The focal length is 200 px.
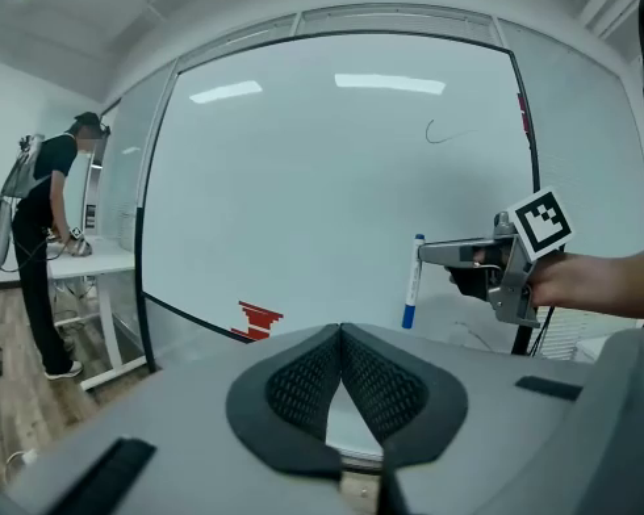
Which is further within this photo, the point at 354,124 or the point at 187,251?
the point at 187,251

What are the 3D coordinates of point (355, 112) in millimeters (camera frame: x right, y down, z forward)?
(75, -336, 383)

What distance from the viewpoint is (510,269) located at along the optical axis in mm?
170

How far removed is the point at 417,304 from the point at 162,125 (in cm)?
102.1

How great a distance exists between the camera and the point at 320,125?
0.407 meters

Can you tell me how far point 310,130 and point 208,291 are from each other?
0.511m

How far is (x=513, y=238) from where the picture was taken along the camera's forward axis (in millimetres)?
173

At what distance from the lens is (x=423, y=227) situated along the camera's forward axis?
1.234 ft

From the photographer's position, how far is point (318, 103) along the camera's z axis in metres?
0.402

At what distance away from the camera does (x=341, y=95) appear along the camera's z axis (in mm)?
386

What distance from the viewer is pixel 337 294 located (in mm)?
437

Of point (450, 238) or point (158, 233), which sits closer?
point (450, 238)

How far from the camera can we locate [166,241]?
1.857 ft

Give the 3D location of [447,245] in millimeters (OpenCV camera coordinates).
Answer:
(163, -13, 231)

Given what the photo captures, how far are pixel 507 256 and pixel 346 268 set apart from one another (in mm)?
296

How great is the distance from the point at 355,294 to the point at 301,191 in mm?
262

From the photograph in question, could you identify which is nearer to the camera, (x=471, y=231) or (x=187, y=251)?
(x=471, y=231)

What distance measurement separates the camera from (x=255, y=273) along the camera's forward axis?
485mm

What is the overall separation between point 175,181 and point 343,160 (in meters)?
0.544

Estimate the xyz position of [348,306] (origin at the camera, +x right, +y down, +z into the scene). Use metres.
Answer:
(0.058, 0.109, 0.433)

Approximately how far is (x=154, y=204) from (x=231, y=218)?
0.376 meters
